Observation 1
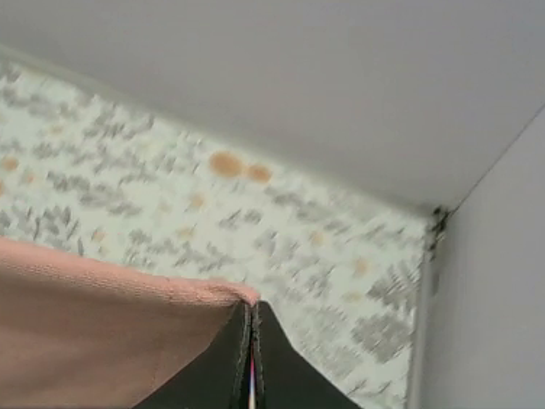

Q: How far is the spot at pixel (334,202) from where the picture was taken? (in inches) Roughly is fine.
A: 27 inches
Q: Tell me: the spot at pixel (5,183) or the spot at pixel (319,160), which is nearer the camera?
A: the spot at pixel (5,183)
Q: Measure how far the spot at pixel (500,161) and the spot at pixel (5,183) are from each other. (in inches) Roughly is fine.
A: 21 inches
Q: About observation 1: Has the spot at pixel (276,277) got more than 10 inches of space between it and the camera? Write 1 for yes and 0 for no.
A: 1
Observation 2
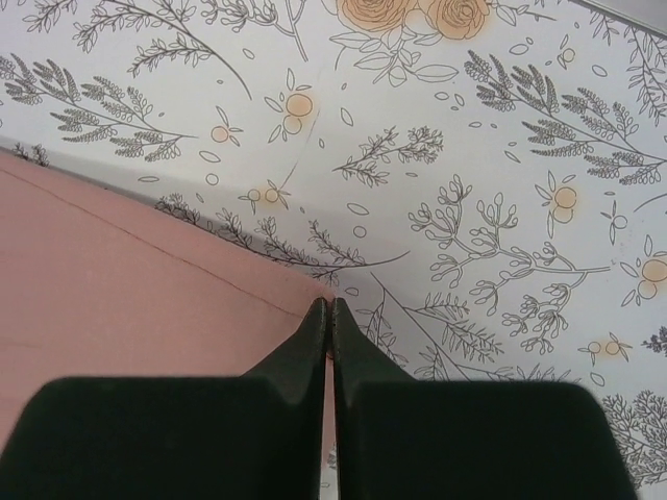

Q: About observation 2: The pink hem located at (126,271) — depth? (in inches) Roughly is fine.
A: 8 inches
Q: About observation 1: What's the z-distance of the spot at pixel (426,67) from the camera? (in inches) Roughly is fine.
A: 24 inches
